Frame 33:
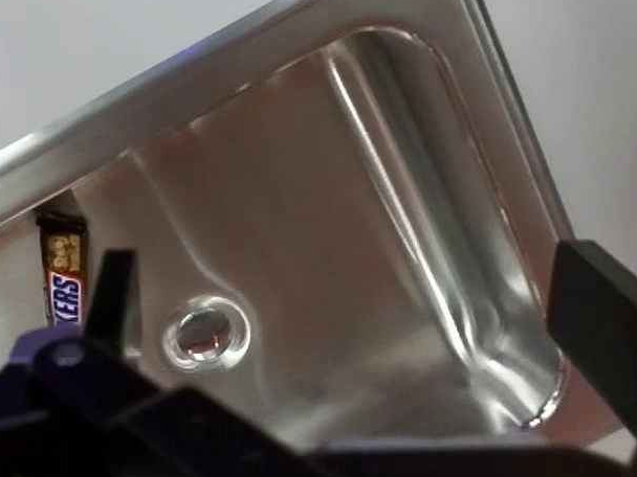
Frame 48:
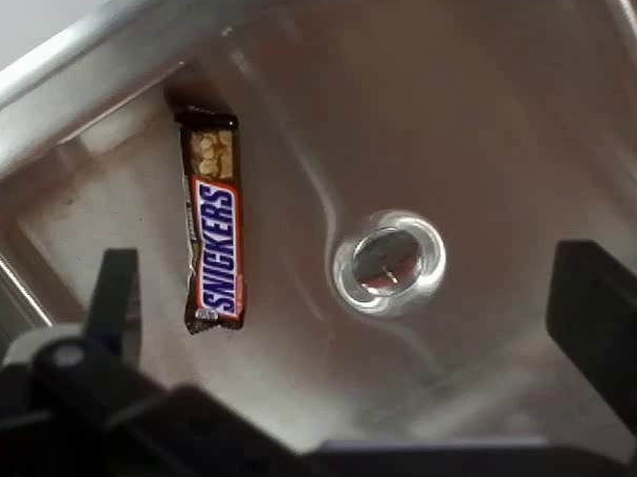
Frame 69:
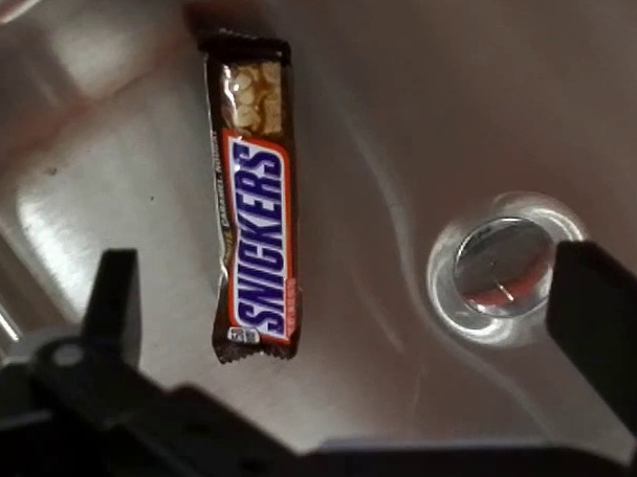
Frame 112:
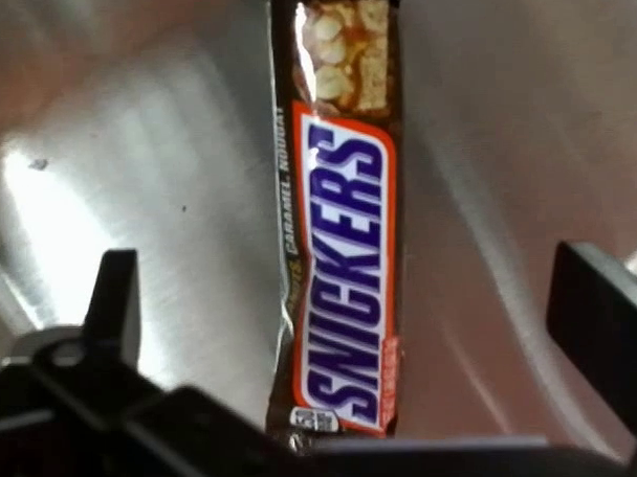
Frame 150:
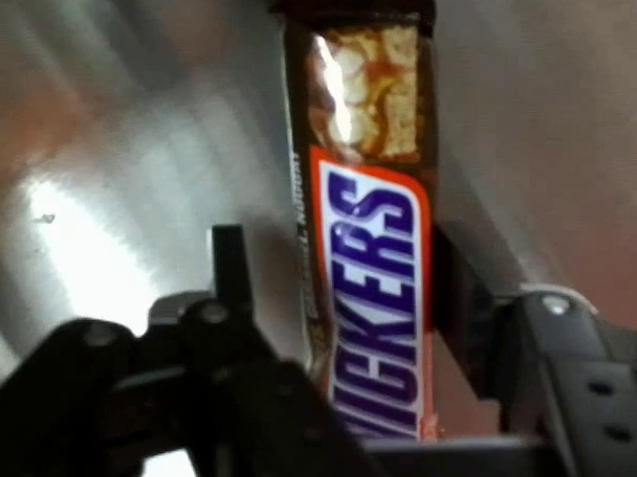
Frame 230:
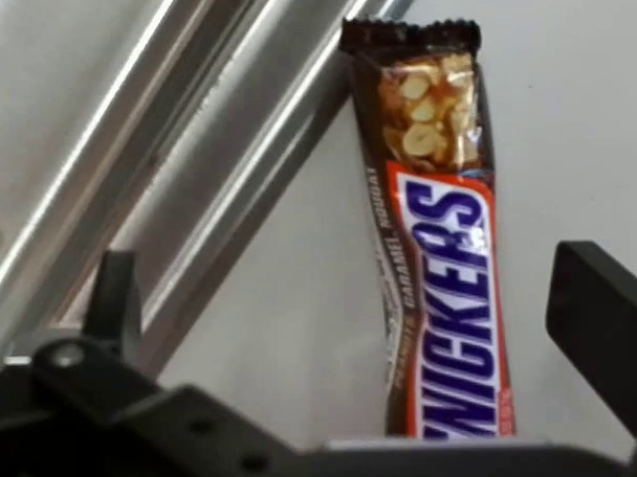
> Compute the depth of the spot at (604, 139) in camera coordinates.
21.3 cm
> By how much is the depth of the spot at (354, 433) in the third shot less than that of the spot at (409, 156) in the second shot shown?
9.8 cm
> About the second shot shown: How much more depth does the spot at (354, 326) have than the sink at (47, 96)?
19.9 cm
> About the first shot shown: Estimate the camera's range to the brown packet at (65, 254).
50.2 cm
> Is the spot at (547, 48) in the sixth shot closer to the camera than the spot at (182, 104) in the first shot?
yep
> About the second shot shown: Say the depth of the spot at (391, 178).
44.9 cm
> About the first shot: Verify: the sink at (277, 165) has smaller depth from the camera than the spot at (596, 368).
nope
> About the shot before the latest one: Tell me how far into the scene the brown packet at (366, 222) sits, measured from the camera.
16.1 cm
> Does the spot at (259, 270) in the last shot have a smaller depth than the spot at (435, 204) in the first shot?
yep
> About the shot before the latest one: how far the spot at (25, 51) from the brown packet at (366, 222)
8.9 cm
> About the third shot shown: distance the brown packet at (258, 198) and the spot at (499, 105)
10.3 cm
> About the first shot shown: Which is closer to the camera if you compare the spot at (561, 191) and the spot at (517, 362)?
the spot at (561, 191)
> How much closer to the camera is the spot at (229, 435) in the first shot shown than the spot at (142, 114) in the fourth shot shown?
11.0 cm
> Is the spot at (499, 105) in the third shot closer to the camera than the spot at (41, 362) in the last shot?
nope
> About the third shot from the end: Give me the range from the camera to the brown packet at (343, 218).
18.7 cm
